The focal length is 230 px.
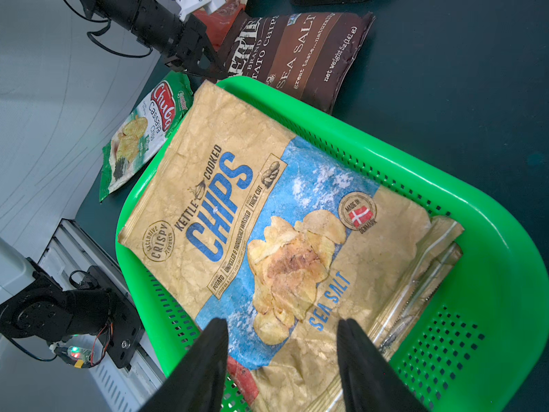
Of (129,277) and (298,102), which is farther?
(129,277)

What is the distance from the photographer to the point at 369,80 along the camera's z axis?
1.068 ft

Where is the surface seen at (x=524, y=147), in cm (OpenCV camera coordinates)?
(25.4, -5.6, 22.9)

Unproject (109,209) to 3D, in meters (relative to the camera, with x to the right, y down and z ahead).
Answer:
(-0.359, 0.006, 0.509)

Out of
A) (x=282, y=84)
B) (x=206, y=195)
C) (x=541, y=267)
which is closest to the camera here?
(x=541, y=267)

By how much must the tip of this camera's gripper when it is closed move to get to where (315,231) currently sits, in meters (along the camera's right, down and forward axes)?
(0.036, -0.027, 0.115)

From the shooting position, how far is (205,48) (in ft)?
1.238

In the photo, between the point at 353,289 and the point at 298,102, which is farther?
the point at 298,102

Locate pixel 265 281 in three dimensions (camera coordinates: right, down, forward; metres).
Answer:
(-0.009, 0.069, 0.229)

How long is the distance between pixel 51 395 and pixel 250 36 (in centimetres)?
69.4

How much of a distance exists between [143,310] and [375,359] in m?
0.250

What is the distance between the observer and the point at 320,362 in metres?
0.199

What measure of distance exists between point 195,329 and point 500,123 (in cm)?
38.6

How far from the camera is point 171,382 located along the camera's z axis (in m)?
0.063

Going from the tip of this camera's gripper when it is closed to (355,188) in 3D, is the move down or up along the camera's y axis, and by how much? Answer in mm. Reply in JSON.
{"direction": "up", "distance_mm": 63}

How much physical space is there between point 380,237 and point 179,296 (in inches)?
8.63

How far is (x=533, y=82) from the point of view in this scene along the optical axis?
240 millimetres

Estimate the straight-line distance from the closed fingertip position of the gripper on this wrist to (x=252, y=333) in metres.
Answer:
0.146

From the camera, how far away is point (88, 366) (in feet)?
1.242

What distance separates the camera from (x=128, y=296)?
40.7 centimetres

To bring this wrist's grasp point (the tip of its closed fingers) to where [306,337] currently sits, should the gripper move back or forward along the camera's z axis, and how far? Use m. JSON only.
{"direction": "forward", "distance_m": 0.111}

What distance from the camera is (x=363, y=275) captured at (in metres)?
0.197

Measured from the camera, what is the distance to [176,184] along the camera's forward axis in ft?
0.925

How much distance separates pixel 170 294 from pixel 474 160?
36.5cm

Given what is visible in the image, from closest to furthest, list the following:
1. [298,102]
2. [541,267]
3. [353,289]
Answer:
[541,267] < [353,289] < [298,102]

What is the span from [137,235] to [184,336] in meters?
0.130

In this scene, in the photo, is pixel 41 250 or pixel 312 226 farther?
pixel 41 250
